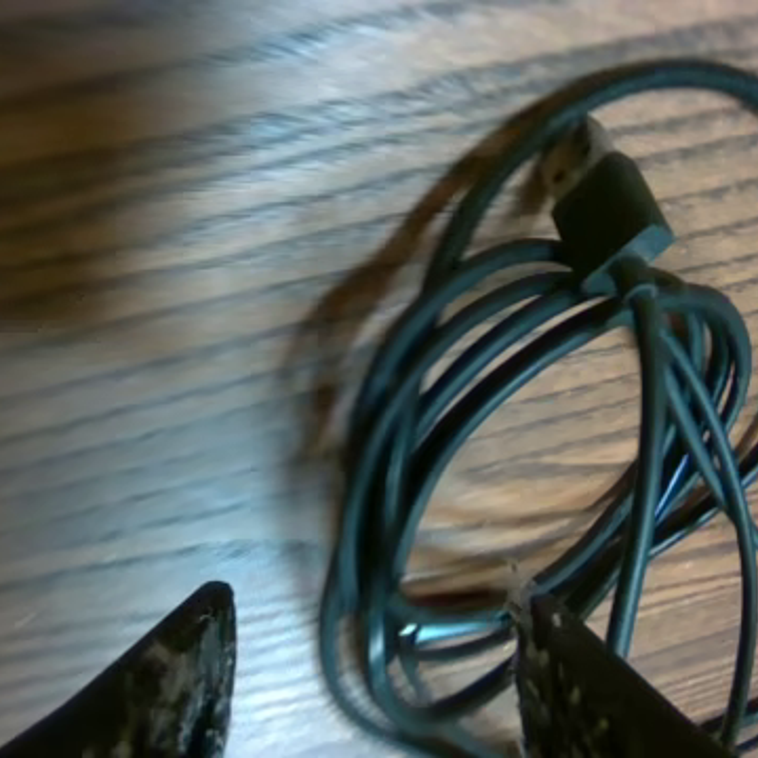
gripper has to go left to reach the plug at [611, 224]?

nope

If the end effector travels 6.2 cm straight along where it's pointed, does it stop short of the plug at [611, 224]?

nope

